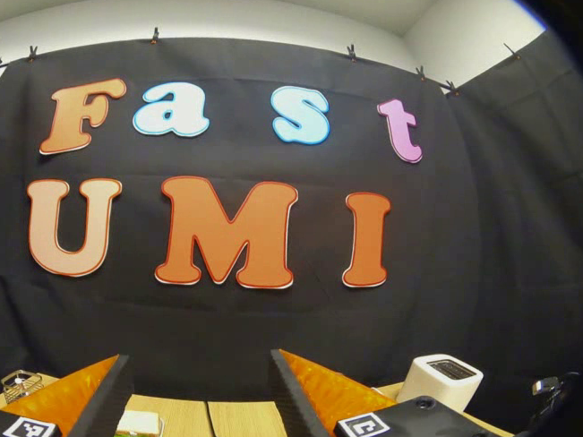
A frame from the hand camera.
[request] Could you estimate how far pixel (366, 151) is from the camera?
[reply] 91.4 centimetres
[request] distance pixel (12, 302) and pixel (261, 81)
[reply] 116.1 centimetres
[request] Compare the depth of pixel (261, 81) and pixel (387, 95); which is closer to the camera?
[reply] Pixel (261, 81)
